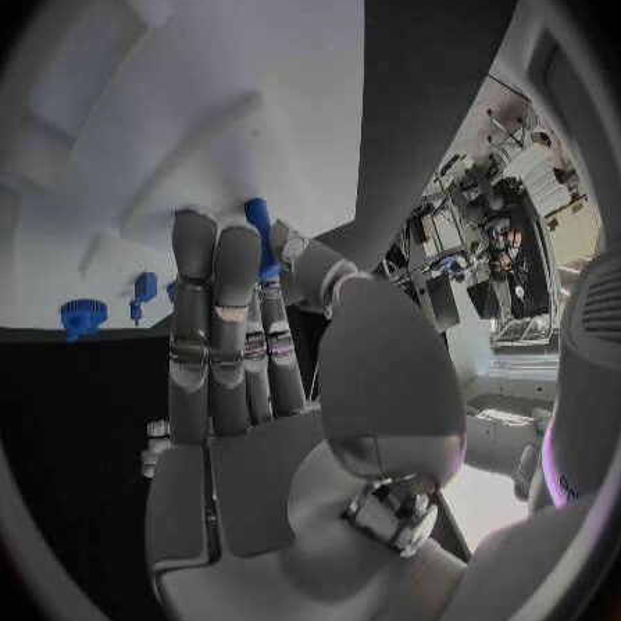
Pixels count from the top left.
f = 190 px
Tell me: the point at 284,111 or the point at 284,371, which is nearer the camera?
Answer: the point at 284,111
Give the depth of the point at 171,168 relative to the camera.
Answer: 0.071 metres
How far back from the point at 293,389 is the point at 391,191 along the optical axis?
Answer: 0.075 metres
Find the distance between the point at 253,179 and the camera.
Answer: 0.107 metres
